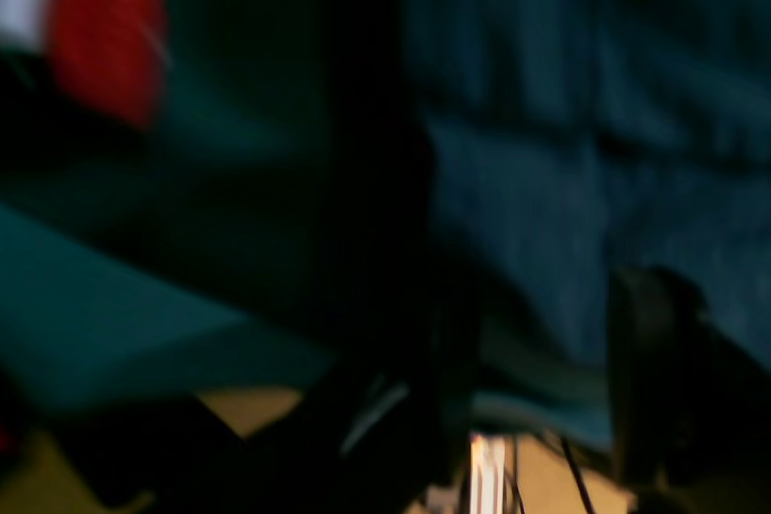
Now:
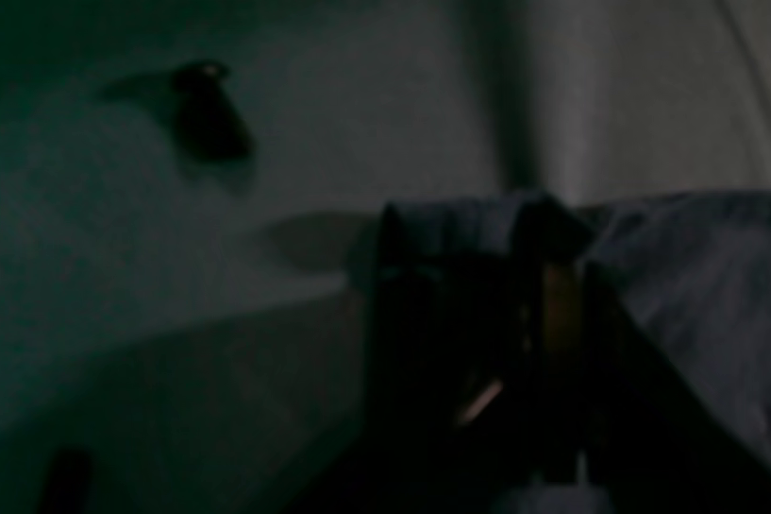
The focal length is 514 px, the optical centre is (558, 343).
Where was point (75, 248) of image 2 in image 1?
out of view
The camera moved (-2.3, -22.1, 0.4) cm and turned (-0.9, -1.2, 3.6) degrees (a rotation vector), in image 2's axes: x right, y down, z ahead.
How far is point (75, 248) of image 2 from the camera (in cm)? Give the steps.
Same point in image 1: out of view, so can't triangulate
Depth ≈ 8.4 cm
